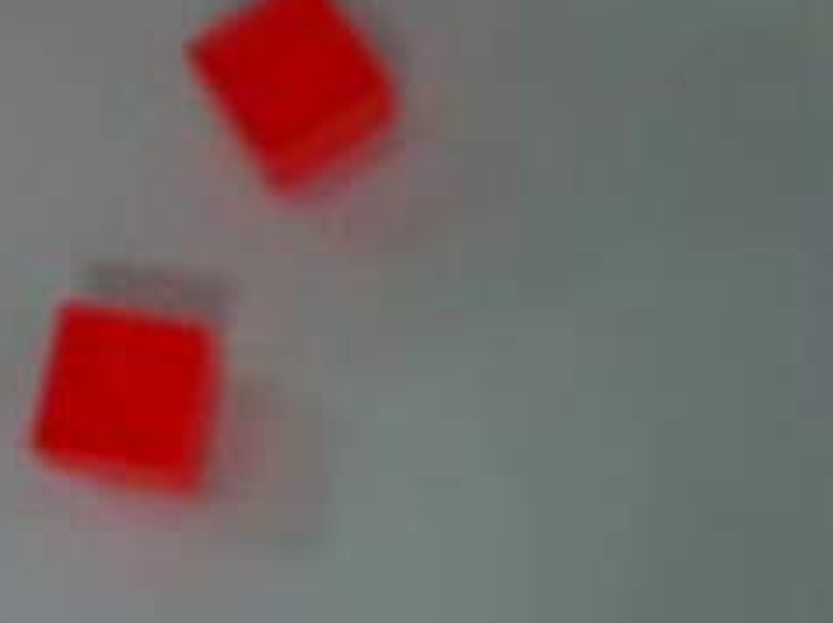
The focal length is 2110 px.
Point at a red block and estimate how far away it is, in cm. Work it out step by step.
Position in the image: (285, 64)
Edge pixels: (248, 8), (345, 153)
Apparent span = √((345 − 248)² + (153 − 8)²) = 174 px
True span ≈ 1.8 cm
Distance from the camera = focal length × true span ÷ apparent span = 2110 × 1.8 ÷ 174 = 21.8 cm
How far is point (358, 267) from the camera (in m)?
0.226
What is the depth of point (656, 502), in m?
0.219
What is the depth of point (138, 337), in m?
0.214
